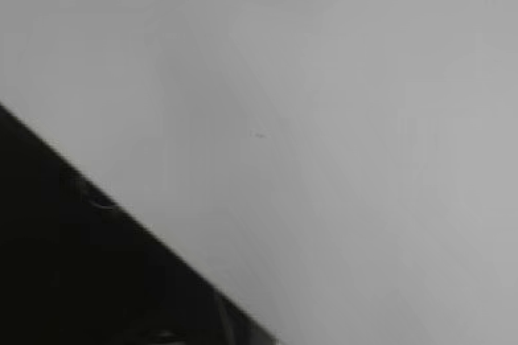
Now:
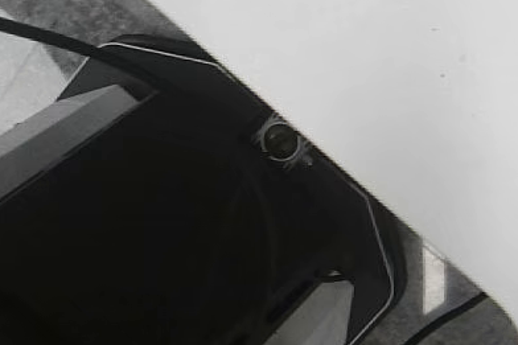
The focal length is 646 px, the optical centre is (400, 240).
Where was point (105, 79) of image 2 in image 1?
out of view
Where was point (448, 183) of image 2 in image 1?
[275, 251]
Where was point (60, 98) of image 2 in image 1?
out of view
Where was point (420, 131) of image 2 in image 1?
[246, 195]
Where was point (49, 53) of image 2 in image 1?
out of view
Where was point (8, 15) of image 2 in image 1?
out of view
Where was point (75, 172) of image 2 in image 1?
out of view
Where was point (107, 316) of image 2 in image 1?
out of view
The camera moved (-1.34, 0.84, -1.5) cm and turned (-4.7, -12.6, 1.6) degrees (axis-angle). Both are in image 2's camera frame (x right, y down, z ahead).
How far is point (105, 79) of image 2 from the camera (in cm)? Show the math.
In image 1: out of view, so can't triangulate
Depth ≈ 86.6 cm
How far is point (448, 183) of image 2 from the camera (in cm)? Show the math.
In image 1: (275, 251)
Lens distortion: small
With the camera's turn undone = (275, 251) rotated by (4.7, 12.6, -1.6) degrees = (418, 199)
Parallax in x = 418 - 448 = -30 px
Pixels from centre = 418 - 400 = 18 px
Depth = (focal length × move right - pixels from centre × move ahead) / parallax = (646 × (-1.34) - 18 × (-1.5)) / (-30) = (-865.64 - (-27)) / (-30) = -838.64 / (-30) = 28.0 cm
